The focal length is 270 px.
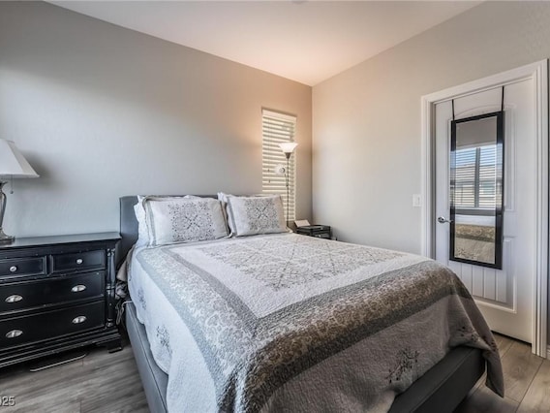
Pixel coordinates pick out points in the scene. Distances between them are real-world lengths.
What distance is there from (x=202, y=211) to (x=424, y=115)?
239 cm

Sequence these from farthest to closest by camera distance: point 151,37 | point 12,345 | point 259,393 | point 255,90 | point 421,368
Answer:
point 255,90 > point 151,37 > point 12,345 > point 421,368 > point 259,393

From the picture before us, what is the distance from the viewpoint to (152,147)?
2693 millimetres

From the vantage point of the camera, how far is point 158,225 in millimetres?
2214

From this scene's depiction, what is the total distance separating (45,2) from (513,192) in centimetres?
418

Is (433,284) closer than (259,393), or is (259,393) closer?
(259,393)

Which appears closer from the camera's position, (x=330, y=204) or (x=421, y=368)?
(x=421, y=368)

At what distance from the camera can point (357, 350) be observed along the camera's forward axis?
3.24ft

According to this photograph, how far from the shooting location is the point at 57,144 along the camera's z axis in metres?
2.25

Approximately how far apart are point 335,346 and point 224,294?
469 mm

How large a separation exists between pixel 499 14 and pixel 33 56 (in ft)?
12.6

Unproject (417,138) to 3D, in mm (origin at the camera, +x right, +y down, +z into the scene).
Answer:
(1469, -704, 2797)

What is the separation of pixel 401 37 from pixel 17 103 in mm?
3559

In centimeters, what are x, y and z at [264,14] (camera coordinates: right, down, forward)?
(-9, -172, 240)

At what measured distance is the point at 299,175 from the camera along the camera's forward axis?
3.91m

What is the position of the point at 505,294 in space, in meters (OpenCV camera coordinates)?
(1.94, 0.74, 2.30)

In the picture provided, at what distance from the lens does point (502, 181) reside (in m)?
2.28

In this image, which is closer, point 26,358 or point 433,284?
point 433,284

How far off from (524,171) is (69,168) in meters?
3.77

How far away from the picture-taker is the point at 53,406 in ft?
4.95

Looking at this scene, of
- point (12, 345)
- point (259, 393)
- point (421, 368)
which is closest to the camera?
point (259, 393)

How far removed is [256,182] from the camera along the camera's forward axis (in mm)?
3435

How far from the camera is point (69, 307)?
1.93m
